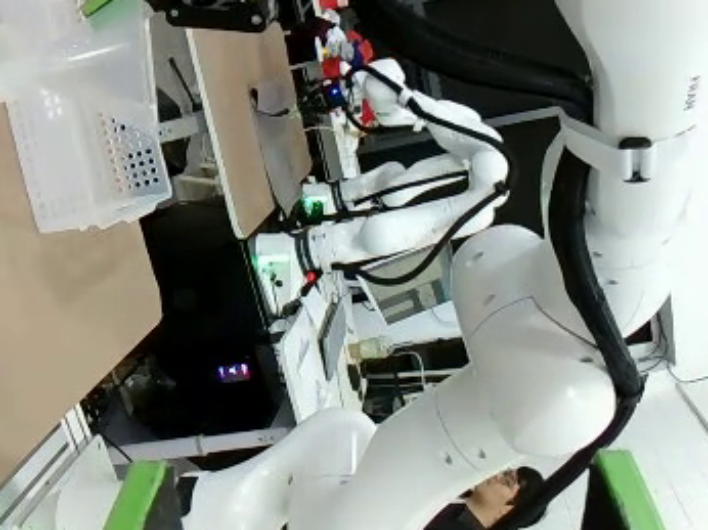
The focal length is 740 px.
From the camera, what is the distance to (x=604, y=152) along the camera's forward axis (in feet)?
1.13

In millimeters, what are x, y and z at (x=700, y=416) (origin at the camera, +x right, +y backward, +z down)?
(2107, -4105, 925)

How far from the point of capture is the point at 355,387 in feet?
9.29

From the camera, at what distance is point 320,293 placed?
93.36 inches

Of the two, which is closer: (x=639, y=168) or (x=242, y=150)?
(x=639, y=168)

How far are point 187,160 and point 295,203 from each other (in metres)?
0.49

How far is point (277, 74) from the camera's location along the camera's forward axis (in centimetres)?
248.5

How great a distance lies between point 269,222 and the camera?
2108 mm

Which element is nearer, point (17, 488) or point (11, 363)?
point (11, 363)

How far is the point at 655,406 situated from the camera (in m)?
4.57

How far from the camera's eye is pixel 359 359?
114.43 inches

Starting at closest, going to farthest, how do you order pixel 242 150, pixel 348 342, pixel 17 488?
pixel 17 488
pixel 242 150
pixel 348 342

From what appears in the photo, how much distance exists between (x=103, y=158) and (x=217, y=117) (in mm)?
985

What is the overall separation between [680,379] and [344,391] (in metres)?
3.26

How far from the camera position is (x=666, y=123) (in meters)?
0.32

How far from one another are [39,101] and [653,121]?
0.56 meters

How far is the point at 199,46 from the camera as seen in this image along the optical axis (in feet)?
5.67

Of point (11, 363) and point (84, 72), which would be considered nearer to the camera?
point (84, 72)

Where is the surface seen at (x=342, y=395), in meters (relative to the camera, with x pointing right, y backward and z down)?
(-0.040, -2.461, 0.440)

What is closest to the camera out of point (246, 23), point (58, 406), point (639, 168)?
point (639, 168)

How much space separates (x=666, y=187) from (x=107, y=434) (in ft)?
7.54

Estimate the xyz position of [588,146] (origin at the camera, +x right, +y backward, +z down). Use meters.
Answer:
(0.115, -0.350, -0.059)

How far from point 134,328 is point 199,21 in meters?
0.55
